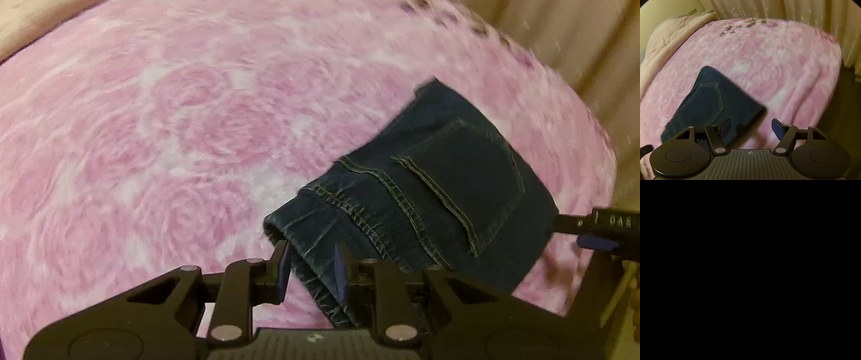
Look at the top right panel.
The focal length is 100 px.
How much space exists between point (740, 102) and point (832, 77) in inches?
9.13

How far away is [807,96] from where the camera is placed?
19.3cm

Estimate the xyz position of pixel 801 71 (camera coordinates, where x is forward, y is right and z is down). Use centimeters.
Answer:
(22.2, 12.4, -5.7)

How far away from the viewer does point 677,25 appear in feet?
2.629

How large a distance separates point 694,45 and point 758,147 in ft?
2.409

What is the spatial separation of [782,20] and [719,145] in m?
0.539

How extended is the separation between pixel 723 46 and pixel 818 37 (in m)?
0.400

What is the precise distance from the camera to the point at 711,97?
8.69 inches

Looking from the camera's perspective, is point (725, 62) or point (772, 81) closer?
point (772, 81)

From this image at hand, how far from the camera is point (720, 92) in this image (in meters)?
0.221

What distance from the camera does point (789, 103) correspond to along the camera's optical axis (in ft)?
0.637

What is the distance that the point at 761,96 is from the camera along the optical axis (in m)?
0.235

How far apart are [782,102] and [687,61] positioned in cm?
57.8

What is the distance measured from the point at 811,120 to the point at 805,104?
34mm

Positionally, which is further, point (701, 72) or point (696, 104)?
point (701, 72)

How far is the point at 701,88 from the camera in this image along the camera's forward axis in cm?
24.5

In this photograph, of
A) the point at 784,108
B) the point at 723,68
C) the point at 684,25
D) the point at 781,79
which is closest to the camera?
the point at 784,108

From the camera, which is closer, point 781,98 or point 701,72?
point 781,98

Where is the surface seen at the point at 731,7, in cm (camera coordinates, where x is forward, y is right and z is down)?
(102.3, -26.2, -121.6)

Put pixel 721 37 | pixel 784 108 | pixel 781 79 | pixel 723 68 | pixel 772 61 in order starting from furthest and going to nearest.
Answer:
1. pixel 721 37
2. pixel 723 68
3. pixel 772 61
4. pixel 781 79
5. pixel 784 108

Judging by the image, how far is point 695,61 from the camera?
459 mm

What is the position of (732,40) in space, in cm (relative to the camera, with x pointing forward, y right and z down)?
(41.3, -8.2, -24.3)

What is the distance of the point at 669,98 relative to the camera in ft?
1.341
